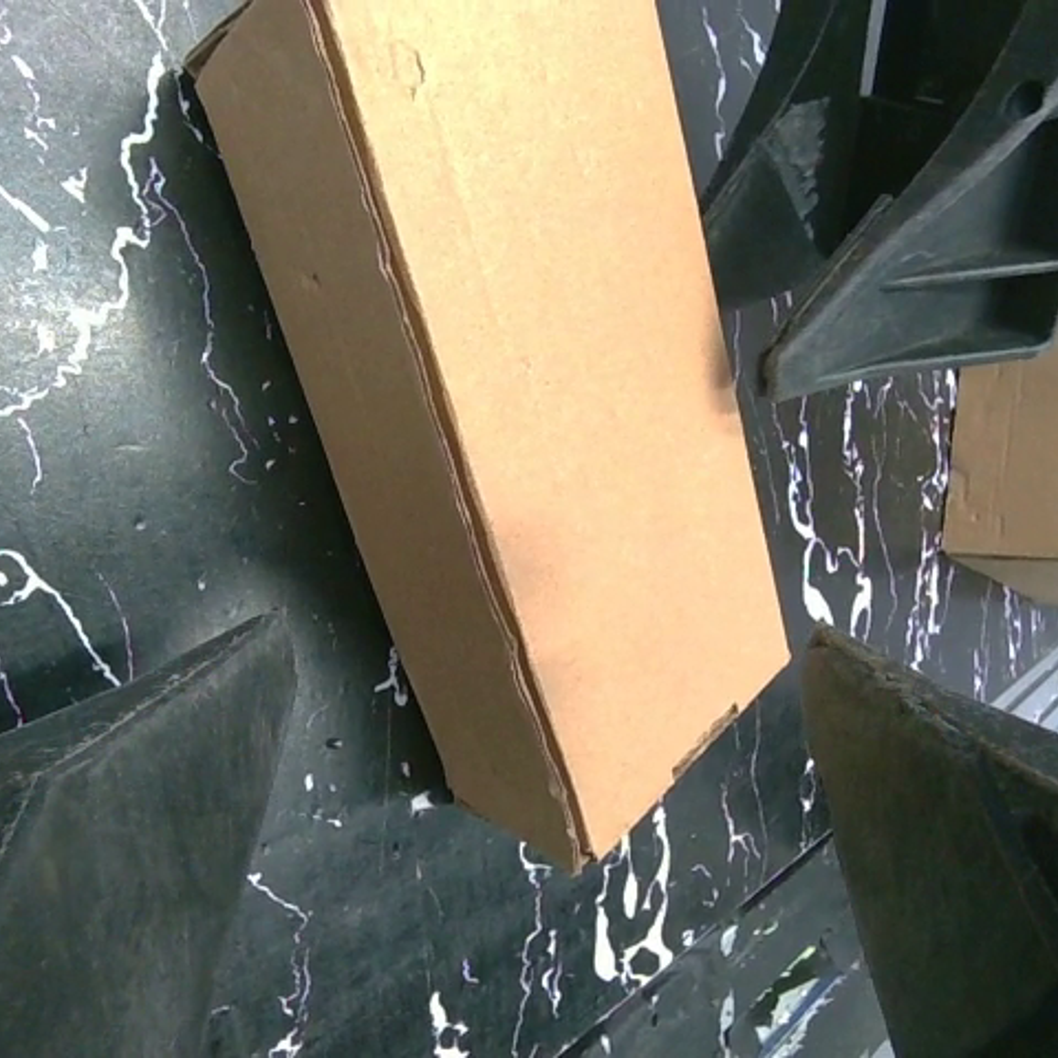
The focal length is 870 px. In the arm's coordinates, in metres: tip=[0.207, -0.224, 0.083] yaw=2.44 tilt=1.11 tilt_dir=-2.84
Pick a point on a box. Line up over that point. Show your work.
Box: pixel (463, 181)
Where the gripper would land: (318, 614)
Error right in the picture ≈ -0.004 m
Error up in the picture ≈ 0.083 m
Picture right, in the arm's axes = (cos(yaw), sin(yaw)) = (cos(2.44), sin(2.44)) = (-0.764, 0.645)
Picture up, in the arm's axes = (-sin(yaw), cos(yaw)) = (-0.645, -0.764)
Move = error right × picture right + error up × picture up = -0.004 × (-0.764, 0.645) + 0.083 × (-0.645, -0.764) = (-0.050, -0.066) m
Goal = tip + move = (0.207, -0.224) + (-0.050, -0.066) = (0.157, -0.290) m
Distance to move = √((-0.050)² + (-0.066)²) = 0.083 m
Lined up before the move (within 0.02 m)? 0.083 ≥ 0.02, so no
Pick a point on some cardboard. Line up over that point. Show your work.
Cardboard: pixel (1017, 527)
Where the gripper would land: (318, 614)
Error right in the picture ≈ 0.383 m
Error up in the picture ≈ 0.019 m
Picture right, in the arm's axes = (cos(yaw), sin(yaw)) = (cos(2.44), sin(2.44)) = (-0.764, 0.645)
Picture up, in the arm's axes = (-sin(yaw), cos(yaw)) = (-0.645, -0.764)
Move = error right × picture right + error up × picture up = 0.383 × (-0.764, 0.645) + 0.019 × (-0.645, -0.764) = (-0.305, 0.233) m
Goal = tip + move = (0.207, -0.224) + (-0.305, 0.233) = (-0.098, 0.009) m
Distance to move = √((-0.305)² + 0.233²) = 0.384 m
Lined up before the move (within 0.02 m)? 0.384 ≥ 0.02, so no
